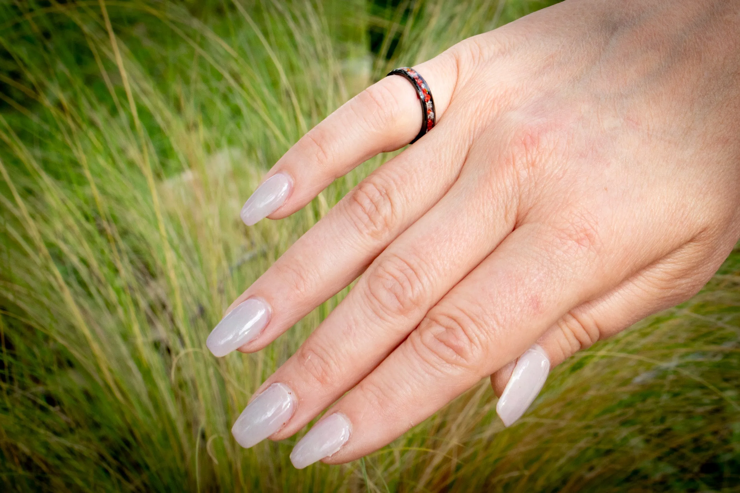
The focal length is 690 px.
### Estimate depth: the ring at (422, 98). Reply in plain English.
The depth is 6.4 in.

